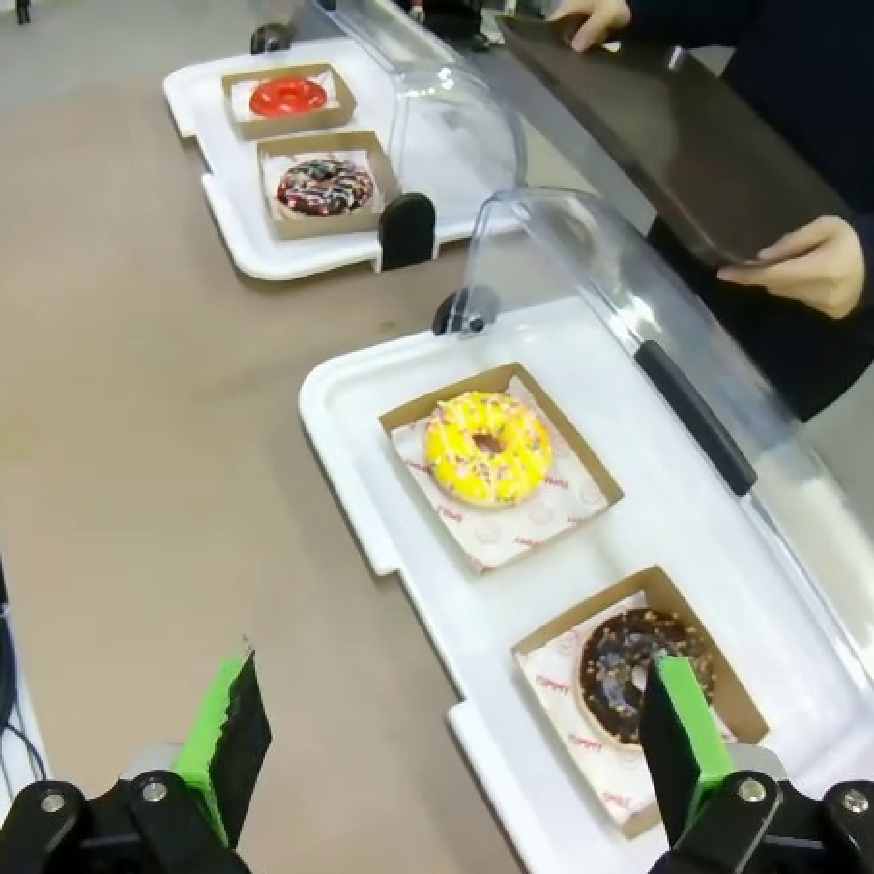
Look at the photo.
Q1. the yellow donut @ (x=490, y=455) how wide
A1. Somewhere near 9.1 cm.

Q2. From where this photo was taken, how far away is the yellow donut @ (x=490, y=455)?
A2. I'd say 50.4 cm.

